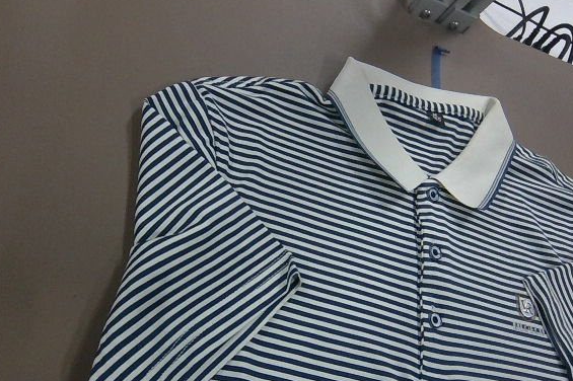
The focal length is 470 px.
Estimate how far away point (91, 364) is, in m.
0.257
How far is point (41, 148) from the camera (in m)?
0.285
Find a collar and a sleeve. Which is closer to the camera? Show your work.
Collar: pixel (472, 178), depth ≈ 39.3 cm
Sleeve: pixel (208, 275), depth ≈ 28.8 cm
Comparison: 28.8 < 39.3
Closer: sleeve
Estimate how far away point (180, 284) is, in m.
0.280
